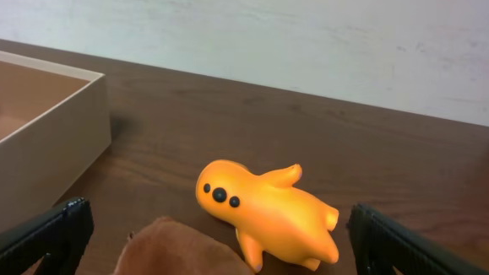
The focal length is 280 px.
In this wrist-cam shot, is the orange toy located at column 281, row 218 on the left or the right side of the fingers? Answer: Easy: right.
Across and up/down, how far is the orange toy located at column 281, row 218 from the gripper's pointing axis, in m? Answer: The alignment correction needed for the orange toy located at column 281, row 218 in the gripper frame is 0.05 m to the right and 0.10 m down.
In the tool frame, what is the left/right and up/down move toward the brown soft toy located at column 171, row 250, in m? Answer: It's 0.03 m to the left and 0.09 m down.
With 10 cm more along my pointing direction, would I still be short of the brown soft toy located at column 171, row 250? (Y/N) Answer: N
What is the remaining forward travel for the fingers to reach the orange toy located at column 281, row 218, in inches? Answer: I'd say 4 in.
